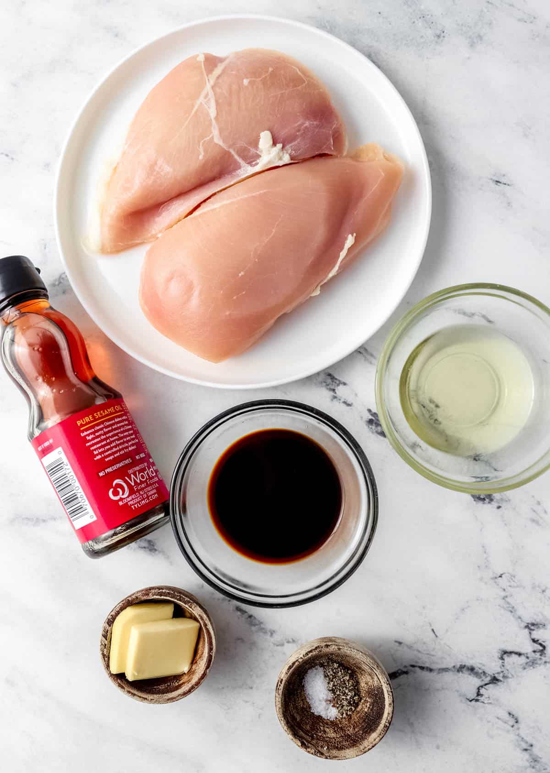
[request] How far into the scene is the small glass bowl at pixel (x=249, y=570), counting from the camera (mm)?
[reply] 448 mm or so.
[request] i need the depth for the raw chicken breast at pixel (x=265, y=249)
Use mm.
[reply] Roughly 426 mm from the viewpoint.
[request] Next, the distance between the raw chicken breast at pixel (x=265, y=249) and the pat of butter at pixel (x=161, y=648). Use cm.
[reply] Estimated: 23 cm.
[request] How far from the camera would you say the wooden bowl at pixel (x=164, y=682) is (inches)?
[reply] Depth: 17 in.
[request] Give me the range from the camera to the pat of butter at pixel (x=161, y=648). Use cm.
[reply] 43 cm.
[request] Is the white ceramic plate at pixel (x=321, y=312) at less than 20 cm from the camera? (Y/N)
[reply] N.
